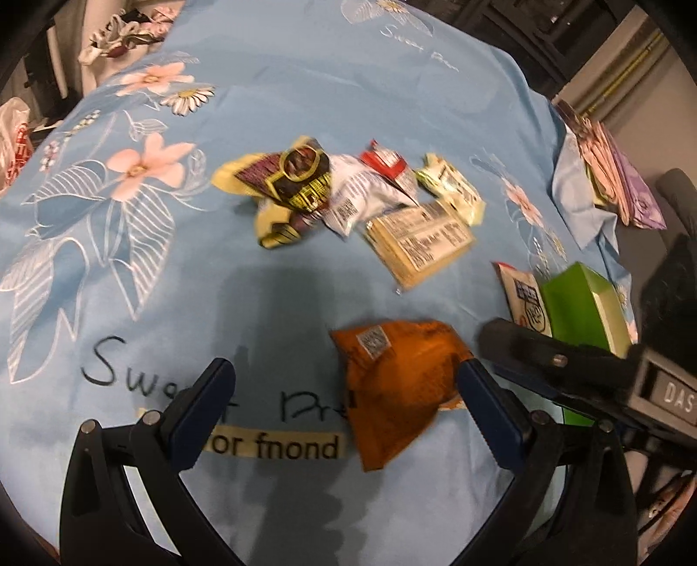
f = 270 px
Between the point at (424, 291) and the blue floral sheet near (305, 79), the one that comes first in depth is the point at (424, 291).
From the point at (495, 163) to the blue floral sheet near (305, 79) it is thirty-six centimetres.
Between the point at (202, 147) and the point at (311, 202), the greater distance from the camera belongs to the point at (202, 147).
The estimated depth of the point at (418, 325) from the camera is fourteen centimetres.
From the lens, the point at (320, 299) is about sixteen centimetres away.
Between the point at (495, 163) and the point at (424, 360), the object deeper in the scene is the point at (495, 163).
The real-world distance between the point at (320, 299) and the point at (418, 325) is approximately six centimetres.
